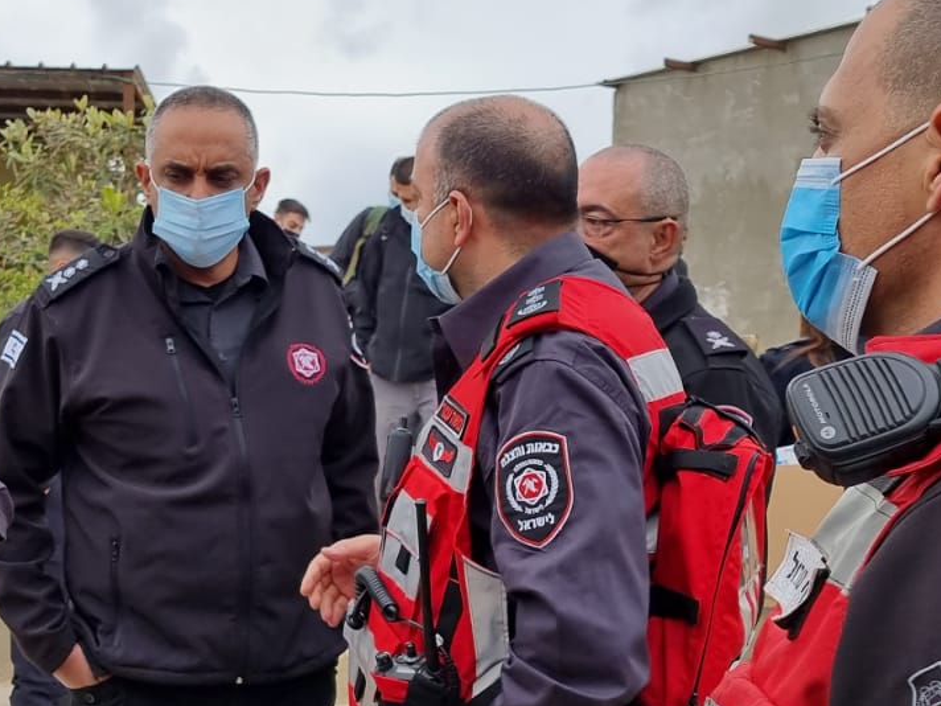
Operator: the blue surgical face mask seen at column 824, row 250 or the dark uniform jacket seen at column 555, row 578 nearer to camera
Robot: The blue surgical face mask.
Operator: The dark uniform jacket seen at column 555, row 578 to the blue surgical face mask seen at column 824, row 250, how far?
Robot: Around 41 centimetres.
